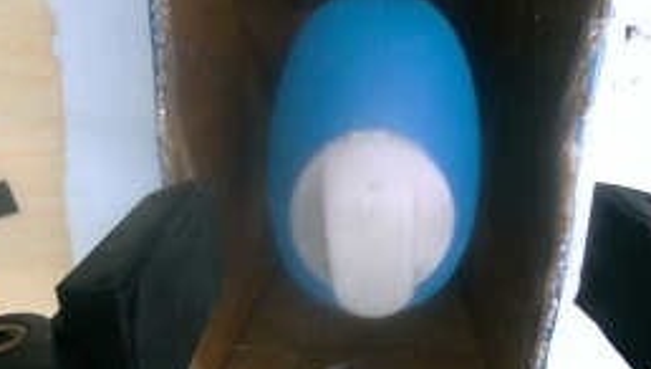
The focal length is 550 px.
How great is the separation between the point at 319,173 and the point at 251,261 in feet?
0.324

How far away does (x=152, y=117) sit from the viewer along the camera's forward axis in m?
0.310

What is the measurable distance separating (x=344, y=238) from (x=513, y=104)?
0.090 meters

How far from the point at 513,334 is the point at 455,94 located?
0.072 meters

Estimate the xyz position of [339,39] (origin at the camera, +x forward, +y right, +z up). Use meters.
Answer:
(0.130, 0.003, 0.035)

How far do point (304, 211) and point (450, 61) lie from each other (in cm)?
5.3

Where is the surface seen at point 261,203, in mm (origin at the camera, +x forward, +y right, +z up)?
(214, -25, -7)

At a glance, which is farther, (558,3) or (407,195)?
(558,3)

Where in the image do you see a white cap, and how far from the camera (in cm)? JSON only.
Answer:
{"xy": [374, 236], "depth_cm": 10.9}

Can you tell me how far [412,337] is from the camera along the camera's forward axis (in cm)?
19.4

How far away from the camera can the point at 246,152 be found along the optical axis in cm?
19.5

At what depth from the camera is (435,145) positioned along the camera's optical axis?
0.383 feet

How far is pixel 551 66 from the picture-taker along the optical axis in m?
0.137

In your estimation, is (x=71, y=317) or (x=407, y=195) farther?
(x=407, y=195)

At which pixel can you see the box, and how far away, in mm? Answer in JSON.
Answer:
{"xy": [551, 127], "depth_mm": 134}

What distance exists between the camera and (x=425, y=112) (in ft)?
0.394

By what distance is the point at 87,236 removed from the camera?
0.334 metres

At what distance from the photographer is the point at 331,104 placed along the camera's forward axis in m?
0.121

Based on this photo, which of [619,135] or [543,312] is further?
[619,135]
